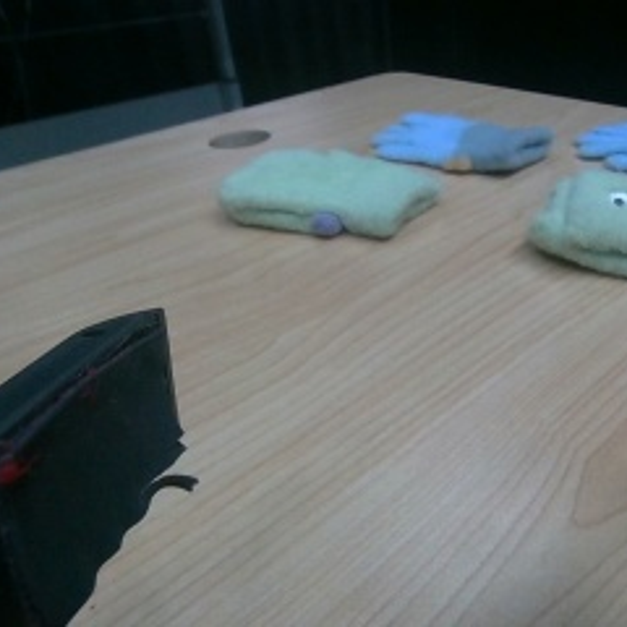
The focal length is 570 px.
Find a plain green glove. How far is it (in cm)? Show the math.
Pixel: (327, 194)
Opposite edges: (220, 187), (437, 198)
Apparent span = sqrt((437 - 220)**2 + (198 - 187)**2) = 217 px
Physical span ~ 11.9 cm
Depth = focal length * physical span / apparent span = 570 * 11.9 / 217 = 31.3 cm
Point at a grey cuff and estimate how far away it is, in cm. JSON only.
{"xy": [505, 147], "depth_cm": 34.8}
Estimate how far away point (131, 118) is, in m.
1.56
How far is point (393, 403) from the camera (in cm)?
19.2
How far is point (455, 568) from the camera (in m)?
0.14
